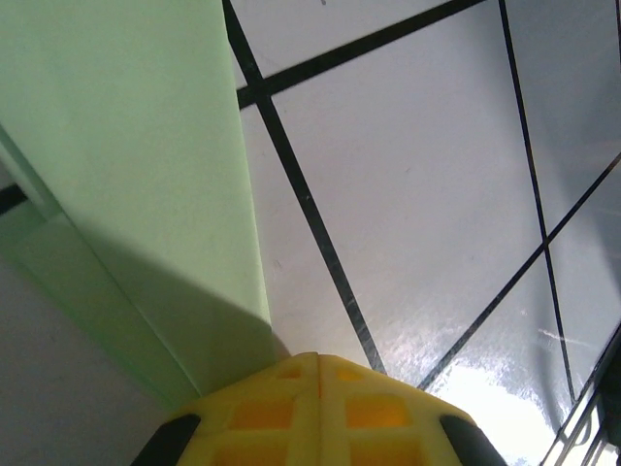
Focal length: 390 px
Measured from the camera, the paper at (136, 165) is 65mm away.
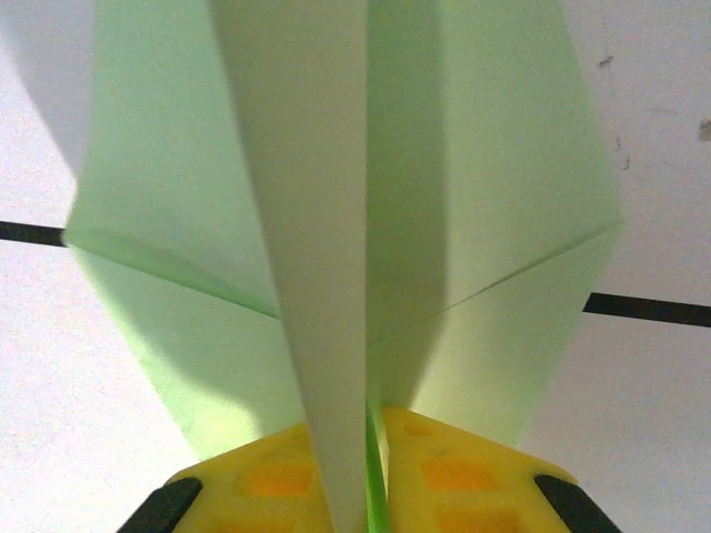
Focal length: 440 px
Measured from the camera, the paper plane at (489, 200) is 78mm away.
